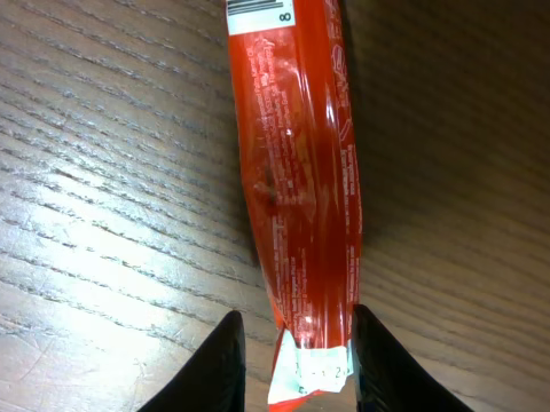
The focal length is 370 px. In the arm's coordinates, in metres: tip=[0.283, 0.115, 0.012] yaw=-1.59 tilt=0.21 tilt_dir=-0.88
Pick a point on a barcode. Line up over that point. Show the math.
Barcode: pixel (265, 18)
Where the gripper would land: (286, 331)
Offset right in the picture ≈ -0.004 m
Offset up in the picture ≈ 0.076 m
Picture right, in the arm's axes = (cos(yaw), sin(yaw)) = (cos(-1.59), sin(-1.59)) = (-0.019, -1.000)
Picture up, in the arm's axes = (-sin(yaw), cos(yaw)) = (1.000, -0.019)
Move = offset right × picture right + offset up × picture up = -0.004 × (-0.019, -1.000) + 0.076 × (1.000, -0.019) = (0.076, 0.003) m
Goal = tip + move = (0.283, 0.115) + (0.076, 0.003) = (0.359, 0.118) m
Length of the move = √(0.076² + 0.003²) = 0.076 m
Lined up to begin with (within 0.02 m)? 0.076 ≥ 0.02, so no
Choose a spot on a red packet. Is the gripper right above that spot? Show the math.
Red packet: pixel (285, 33)
Where the gripper would land: (286, 331)
Offset right in the picture ≈ 0.001 m
Offset up in the picture ≈ 0.073 m
Picture right, in the arm's axes = (cos(yaw), sin(yaw)) = (cos(-1.59), sin(-1.59)) = (-0.019, -1.000)
Picture up, in the arm's axes = (-sin(yaw), cos(yaw)) = (1.000, -0.019)
Move = offset right × picture right + offset up × picture up = 0.001 × (-0.019, -1.000) + 0.073 × (1.000, -0.019) = (0.073, -0.002) m
Goal = tip + move = (0.283, 0.115) + (0.073, -0.002) = (0.356, 0.113) m
Length of the move = √(0.073² + (-0.002)²) = 0.073 m
Lined up (within 0.02 m)? 0.073 ≥ 0.02, so no
